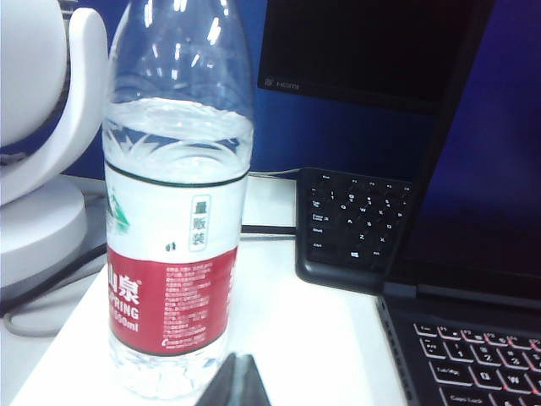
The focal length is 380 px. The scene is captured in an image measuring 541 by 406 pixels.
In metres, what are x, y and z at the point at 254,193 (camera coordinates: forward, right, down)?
(0.467, -0.028, -0.013)

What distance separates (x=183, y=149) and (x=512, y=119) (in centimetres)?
20.0

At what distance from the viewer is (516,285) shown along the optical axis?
28.7cm

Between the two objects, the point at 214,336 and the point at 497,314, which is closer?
the point at 214,336

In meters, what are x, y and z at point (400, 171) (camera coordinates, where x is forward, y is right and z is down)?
(0.528, 0.168, -0.045)

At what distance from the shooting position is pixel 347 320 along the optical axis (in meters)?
0.290

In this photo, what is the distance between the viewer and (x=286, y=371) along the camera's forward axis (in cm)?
24.2

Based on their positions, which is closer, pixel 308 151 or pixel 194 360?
pixel 194 360

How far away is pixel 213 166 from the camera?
0.499ft

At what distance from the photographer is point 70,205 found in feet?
1.162

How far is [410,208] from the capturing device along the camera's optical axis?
0.865 feet

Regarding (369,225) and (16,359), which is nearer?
(16,359)

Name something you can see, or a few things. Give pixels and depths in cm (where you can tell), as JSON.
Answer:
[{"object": "separate black keyboard", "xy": [352, 224], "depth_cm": 35.3}, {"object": "water bottle", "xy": [172, 220]}]

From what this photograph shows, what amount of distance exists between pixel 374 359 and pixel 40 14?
0.344 m

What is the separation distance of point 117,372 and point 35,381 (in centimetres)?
5.1

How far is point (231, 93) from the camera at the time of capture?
0.497 ft

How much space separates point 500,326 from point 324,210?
0.167m

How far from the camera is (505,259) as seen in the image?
0.278m
